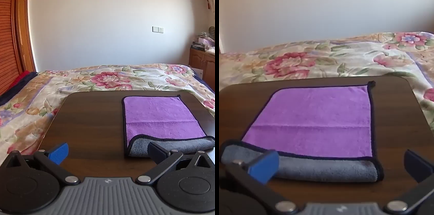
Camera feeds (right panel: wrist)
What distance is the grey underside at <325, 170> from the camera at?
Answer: About 0.290 metres.
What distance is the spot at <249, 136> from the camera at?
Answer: About 0.407 metres.
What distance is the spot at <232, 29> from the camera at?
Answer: About 1.806 metres.
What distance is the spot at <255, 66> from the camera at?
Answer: About 0.888 metres.
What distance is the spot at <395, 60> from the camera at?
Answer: About 0.719 metres.
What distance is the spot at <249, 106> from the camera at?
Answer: About 0.528 metres.
